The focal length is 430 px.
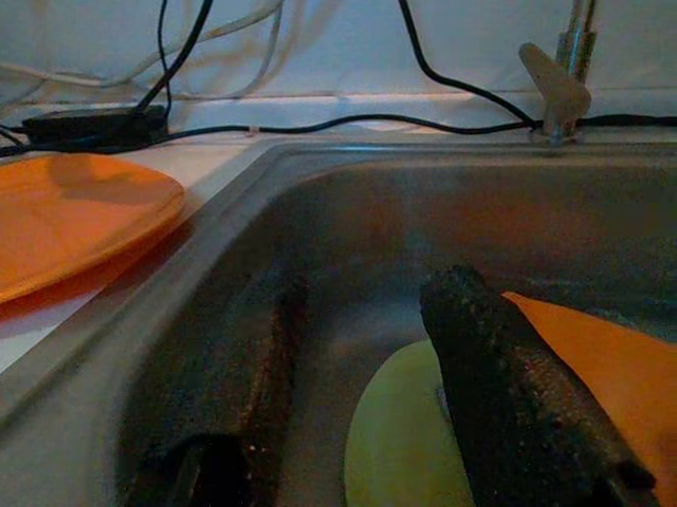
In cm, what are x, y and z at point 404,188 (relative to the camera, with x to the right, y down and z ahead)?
(5.9, -5.3, 36.6)

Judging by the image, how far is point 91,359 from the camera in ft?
0.453

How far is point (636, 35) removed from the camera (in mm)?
383

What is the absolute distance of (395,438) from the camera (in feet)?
0.991

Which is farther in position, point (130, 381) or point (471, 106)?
point (471, 106)

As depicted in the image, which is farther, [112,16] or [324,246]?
[112,16]

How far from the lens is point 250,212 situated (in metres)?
0.271

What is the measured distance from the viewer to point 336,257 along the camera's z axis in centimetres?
36.7

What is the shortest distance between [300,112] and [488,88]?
0.193 metres

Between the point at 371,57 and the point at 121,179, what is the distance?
0.267 metres

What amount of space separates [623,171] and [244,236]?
0.306m

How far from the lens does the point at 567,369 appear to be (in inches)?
2.55

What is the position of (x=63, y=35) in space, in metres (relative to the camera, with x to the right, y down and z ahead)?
(-0.292, -0.230, 0.447)

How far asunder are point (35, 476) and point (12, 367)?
0.161 feet

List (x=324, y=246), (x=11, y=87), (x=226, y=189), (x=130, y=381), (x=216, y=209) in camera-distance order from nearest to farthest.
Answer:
(x=130, y=381) < (x=216, y=209) < (x=226, y=189) < (x=324, y=246) < (x=11, y=87)

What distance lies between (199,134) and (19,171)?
0.178 m

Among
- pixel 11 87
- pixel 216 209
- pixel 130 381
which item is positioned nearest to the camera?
pixel 130 381

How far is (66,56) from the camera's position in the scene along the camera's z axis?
17.98 inches

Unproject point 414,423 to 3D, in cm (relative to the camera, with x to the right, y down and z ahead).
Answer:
(5.8, 13.0, 31.4)

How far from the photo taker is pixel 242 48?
431 mm

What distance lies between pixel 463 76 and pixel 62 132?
16.37 inches

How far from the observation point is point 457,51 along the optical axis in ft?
1.335

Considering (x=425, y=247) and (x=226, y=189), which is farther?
(x=425, y=247)
